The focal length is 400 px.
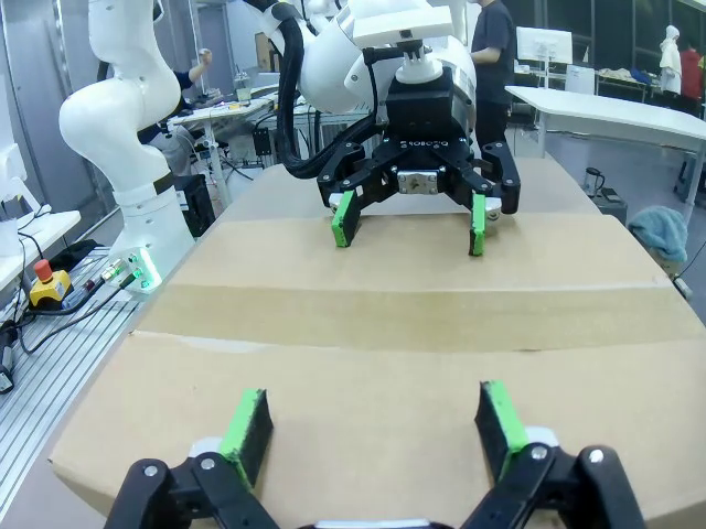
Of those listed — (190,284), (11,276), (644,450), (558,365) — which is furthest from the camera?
(11,276)

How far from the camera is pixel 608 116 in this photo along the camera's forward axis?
3.750 feet

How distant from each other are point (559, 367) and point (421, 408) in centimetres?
6.3

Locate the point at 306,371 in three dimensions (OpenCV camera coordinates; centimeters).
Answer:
(-2.0, 4.1, 16.5)

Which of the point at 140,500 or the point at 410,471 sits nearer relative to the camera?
the point at 140,500

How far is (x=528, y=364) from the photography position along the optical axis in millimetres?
155

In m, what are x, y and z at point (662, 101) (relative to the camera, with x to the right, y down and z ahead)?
(4.983, -2.807, 4.586)

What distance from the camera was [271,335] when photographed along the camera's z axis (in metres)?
0.186

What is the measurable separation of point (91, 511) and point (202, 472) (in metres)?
0.220

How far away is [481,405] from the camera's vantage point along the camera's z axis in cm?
13.0

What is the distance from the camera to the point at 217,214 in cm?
225.2

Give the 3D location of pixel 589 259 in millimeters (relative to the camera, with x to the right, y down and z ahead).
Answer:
(151, -10, 224)

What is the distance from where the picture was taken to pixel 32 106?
203.4 cm

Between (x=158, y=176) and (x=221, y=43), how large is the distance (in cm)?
520.1

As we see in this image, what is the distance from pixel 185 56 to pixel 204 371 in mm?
4852

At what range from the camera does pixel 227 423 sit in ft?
0.470

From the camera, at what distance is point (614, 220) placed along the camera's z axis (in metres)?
0.271

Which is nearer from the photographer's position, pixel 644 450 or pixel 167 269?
pixel 644 450

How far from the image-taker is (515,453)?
98 mm

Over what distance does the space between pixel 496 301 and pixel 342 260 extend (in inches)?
4.01

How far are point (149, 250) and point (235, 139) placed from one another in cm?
187.1

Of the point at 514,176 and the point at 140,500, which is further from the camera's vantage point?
the point at 514,176

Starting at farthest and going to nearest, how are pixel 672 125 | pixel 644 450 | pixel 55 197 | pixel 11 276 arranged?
pixel 55 197 > pixel 672 125 > pixel 11 276 > pixel 644 450
